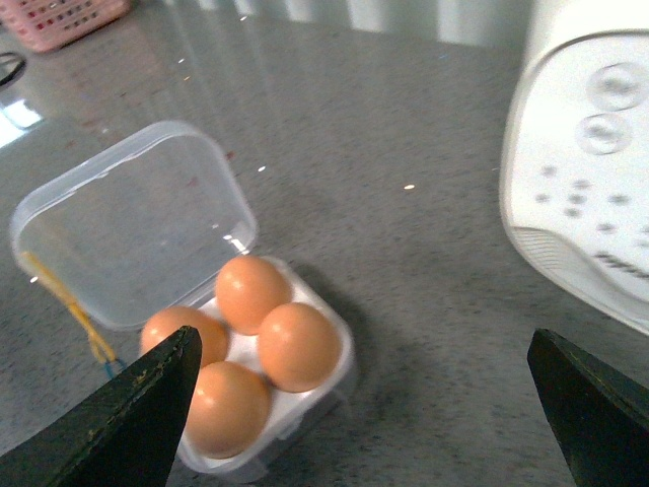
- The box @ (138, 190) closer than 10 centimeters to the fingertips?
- No
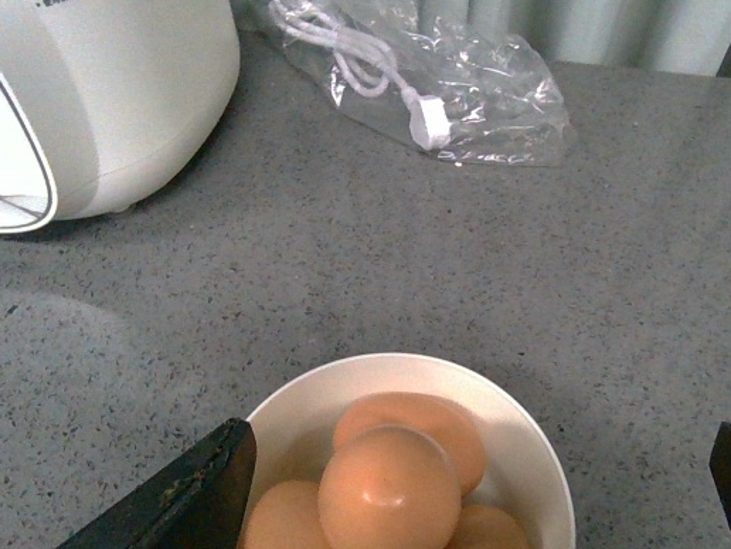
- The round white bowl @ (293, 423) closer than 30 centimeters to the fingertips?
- Yes
